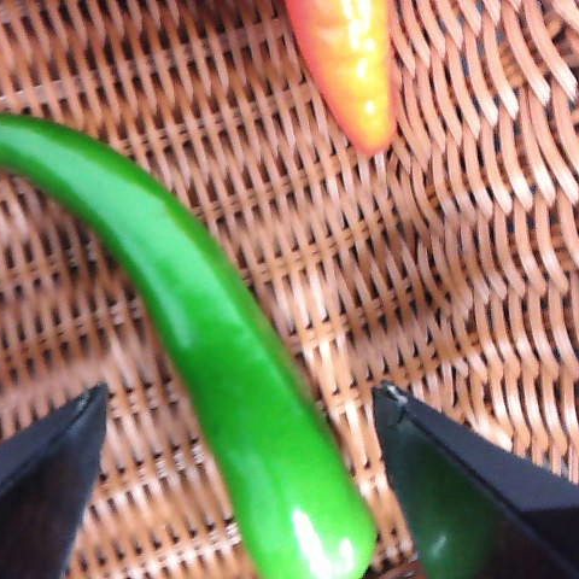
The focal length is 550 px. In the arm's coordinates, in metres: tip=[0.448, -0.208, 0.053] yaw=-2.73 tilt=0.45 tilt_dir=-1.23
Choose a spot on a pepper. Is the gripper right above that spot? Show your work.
Pepper: at (210, 327)
Going straight down, the gripper lands at: (241, 401)
Offset right in the image ≈ -0.008 m
Offset up in the image ≈ 0.018 m
Image right, in the arm's axes = (cos(yaw), sin(yaw)) = (cos(-2.73), sin(-2.73)) = (-0.916, -0.400)
Image up, in the arm's axes = (-sin(yaw), cos(yaw)) = (0.400, -0.916)
Move = offset right × image right + offset up × image up = -0.008 × (-0.916, -0.400) + 0.018 × (0.400, -0.916) = (0.015, -0.013) m
Goal = tip + move = (0.448, -0.208) + (0.015, -0.013) = (0.463, -0.221) m
Length of the move = √(0.015² + (-0.013)²) = 0.01985 m
Lined up (within 0.02 m)? 0.01985 < 0.02, so yes
